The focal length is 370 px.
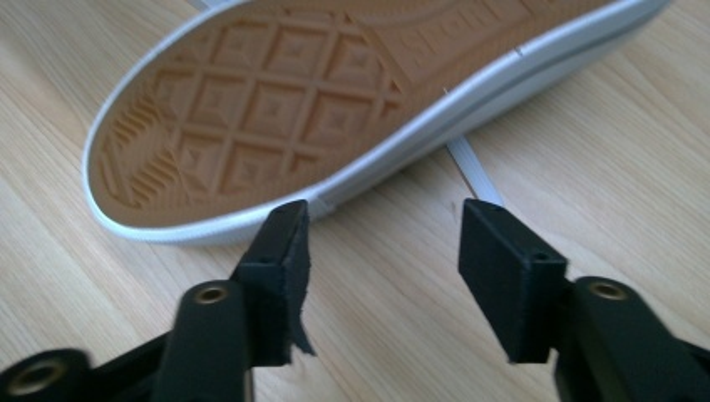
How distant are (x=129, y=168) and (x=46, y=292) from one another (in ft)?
0.256

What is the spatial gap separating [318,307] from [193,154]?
8.3 cm

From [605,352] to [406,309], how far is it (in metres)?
0.113

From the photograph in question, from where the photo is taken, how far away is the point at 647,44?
0.668 feet

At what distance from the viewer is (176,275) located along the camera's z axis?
166 mm

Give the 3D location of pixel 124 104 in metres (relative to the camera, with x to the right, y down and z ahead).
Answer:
(-0.095, -0.040, 0.149)

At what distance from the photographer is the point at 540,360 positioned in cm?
7.5

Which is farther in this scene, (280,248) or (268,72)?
(268,72)

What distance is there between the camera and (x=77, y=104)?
0.633 feet

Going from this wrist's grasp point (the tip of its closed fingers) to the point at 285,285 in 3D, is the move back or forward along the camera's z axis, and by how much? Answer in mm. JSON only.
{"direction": "back", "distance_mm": 42}

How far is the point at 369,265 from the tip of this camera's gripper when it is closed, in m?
0.060

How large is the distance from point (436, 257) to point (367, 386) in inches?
2.49

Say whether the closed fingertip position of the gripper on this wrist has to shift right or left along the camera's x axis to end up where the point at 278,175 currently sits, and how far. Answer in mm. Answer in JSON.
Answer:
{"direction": "left", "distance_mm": 34}

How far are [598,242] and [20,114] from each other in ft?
0.982

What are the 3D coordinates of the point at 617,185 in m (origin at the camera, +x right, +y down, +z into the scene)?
(0.130, -0.008, 0.179)

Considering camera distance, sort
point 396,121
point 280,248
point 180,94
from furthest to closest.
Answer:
1. point 180,94
2. point 396,121
3. point 280,248

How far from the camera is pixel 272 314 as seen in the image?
0.234ft

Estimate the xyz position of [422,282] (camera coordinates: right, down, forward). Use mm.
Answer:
(31, 37, 165)

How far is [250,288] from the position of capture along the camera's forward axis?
70 mm

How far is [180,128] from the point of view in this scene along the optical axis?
13.7 centimetres

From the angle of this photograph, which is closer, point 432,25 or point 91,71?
point 432,25

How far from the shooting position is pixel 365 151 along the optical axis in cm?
11.9

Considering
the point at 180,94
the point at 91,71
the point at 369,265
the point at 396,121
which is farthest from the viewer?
the point at 91,71

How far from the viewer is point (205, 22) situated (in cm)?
14.3

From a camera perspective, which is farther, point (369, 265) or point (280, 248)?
point (369, 265)

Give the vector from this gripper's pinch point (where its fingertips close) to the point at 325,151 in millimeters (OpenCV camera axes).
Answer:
(-18, -23, 9)

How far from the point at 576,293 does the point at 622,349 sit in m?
0.015
